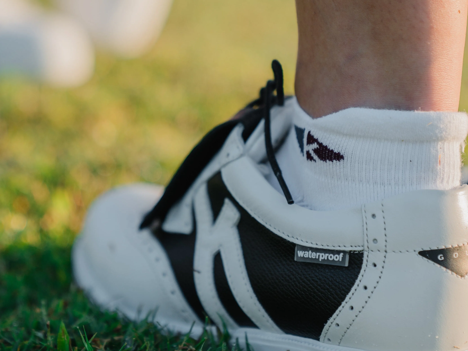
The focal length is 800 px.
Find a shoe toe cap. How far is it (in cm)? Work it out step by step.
Location: (128, 259)
Edge pixels: (100, 198), (170, 328)
Size in the image = sqrt((170 - 100)^2 + (328 - 198)^2) = 148 px
Physical size ≈ 10.1 cm
Depth = focal length * physical size / size in the image = 800 * 10.1 / 148 = 54.6 cm
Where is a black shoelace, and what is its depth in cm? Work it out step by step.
Location: (267, 121)
Edge pixels: (272, 62), (289, 204)
Size in the image = sqrt((289 - 272)^2 + (204 - 62)^2) = 143 px
Physical size ≈ 8.7 cm
Depth = focal length * physical size / size in the image = 800 * 8.7 / 143 = 48.7 cm
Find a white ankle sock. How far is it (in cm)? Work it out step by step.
Location: (370, 154)
Edge pixels: (270, 176), (463, 144)
Size in the image = sqrt((463 - 270)^2 + (176 - 144)^2) = 196 px
Physical size ≈ 10.4 cm
Depth = focal length * physical size / size in the image = 800 * 10.4 / 196 = 42.4 cm
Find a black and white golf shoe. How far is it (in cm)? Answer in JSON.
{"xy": [296, 266], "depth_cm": 45.2}
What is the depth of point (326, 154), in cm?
43.8
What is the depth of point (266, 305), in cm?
46.8
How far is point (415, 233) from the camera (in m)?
0.417
